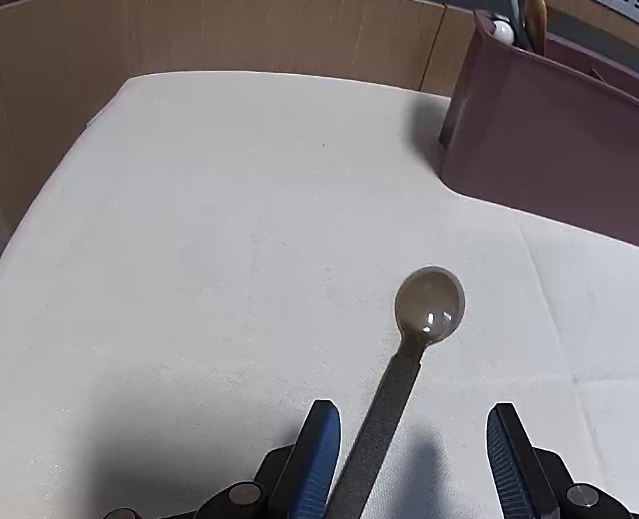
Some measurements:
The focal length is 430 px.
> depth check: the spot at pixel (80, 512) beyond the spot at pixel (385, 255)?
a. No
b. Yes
a. No
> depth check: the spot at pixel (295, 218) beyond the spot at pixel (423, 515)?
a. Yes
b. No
a. Yes
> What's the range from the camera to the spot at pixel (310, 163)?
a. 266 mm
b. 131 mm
a. 266 mm
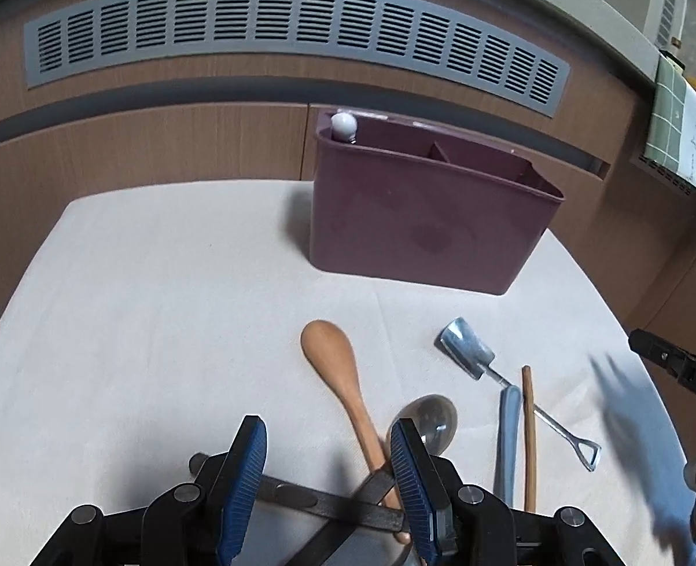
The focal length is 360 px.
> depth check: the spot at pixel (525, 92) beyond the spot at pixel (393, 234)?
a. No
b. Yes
b. Yes
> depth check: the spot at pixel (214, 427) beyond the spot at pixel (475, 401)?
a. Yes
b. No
b. No
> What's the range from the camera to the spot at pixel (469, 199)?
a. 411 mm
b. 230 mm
b. 230 mm
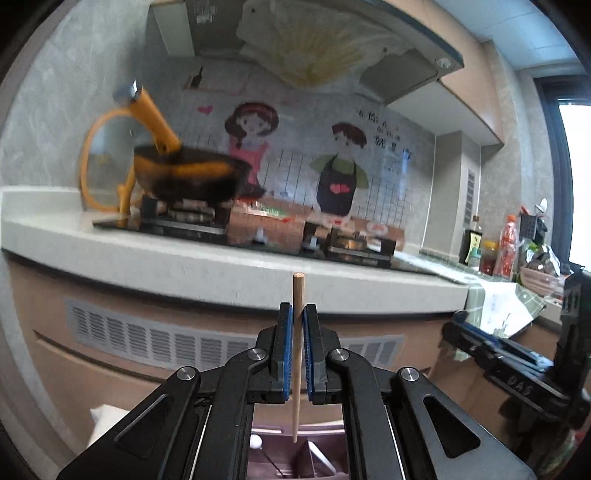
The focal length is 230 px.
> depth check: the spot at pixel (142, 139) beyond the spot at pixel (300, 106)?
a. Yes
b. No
b. No
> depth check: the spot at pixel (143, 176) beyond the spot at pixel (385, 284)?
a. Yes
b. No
a. Yes
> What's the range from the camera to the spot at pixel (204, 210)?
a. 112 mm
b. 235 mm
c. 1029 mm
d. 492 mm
d. 492 mm
